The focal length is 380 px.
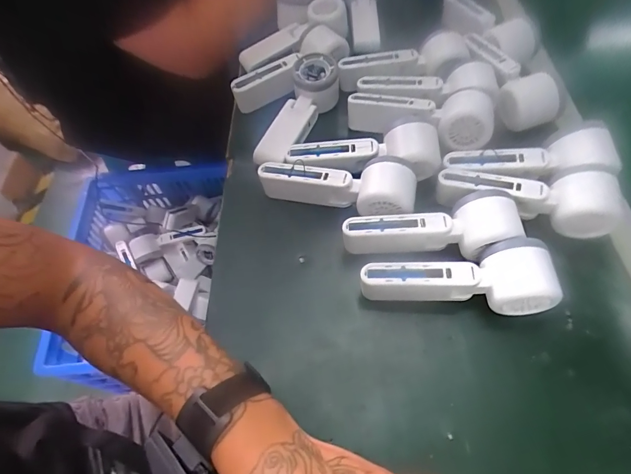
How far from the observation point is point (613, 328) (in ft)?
1.096

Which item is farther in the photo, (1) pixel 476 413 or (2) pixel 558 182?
(2) pixel 558 182

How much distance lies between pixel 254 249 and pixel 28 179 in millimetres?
1305

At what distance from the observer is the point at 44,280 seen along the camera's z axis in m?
0.301

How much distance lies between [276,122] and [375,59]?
14.8 centimetres

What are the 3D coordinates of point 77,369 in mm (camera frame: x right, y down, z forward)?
(-422, 234, 673)

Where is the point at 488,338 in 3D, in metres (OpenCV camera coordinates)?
(0.156, 0.091, 0.342)

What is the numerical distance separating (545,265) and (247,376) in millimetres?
255

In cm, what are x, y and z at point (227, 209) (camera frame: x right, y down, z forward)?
(-9.5, -2.9, 40.9)

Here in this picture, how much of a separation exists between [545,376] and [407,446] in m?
0.134

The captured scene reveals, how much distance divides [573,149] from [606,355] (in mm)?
198

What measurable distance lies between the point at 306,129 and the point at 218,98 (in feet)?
0.919

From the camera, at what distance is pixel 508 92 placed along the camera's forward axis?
0.429 meters

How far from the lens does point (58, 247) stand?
32.4cm

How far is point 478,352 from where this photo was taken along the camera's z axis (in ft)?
1.106

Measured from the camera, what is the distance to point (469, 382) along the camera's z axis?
1.066ft

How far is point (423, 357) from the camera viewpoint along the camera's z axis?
0.336m

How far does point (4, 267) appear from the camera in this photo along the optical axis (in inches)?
10.92

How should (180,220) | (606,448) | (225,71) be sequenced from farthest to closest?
(180,220) → (225,71) → (606,448)

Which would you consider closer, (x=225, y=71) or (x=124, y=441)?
(x=124, y=441)

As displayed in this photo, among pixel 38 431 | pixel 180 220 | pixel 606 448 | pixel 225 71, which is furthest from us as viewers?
pixel 180 220

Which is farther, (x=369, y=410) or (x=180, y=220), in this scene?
(x=180, y=220)

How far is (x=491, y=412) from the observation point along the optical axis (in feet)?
1.039
